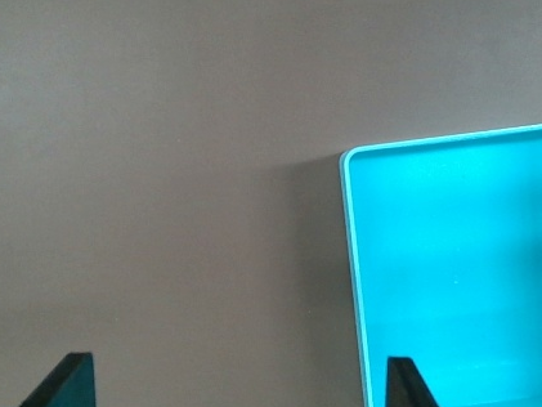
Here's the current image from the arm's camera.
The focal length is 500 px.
- the turquoise bin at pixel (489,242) left-right relation to gripper: right
- TCP to the turquoise bin along tool axis: 0.365 m
